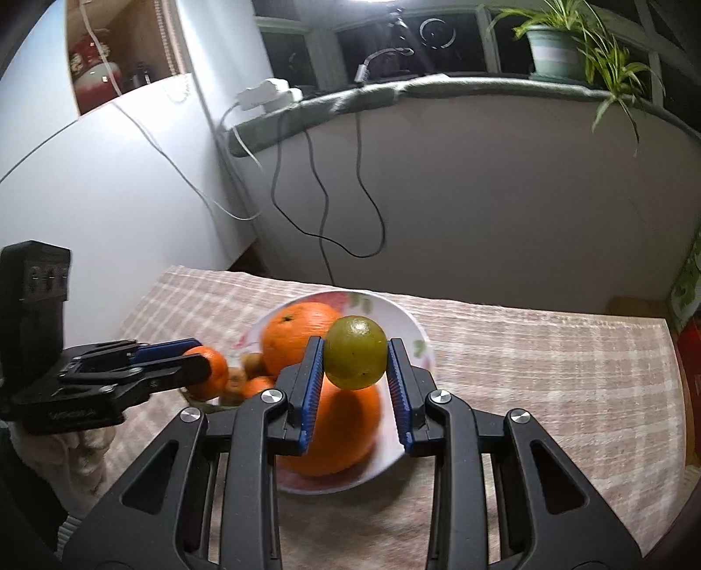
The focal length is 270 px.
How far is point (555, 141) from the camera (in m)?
0.312
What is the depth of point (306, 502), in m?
0.143
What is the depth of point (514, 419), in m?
0.065
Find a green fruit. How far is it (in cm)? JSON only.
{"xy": [356, 358], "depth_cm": 11.2}
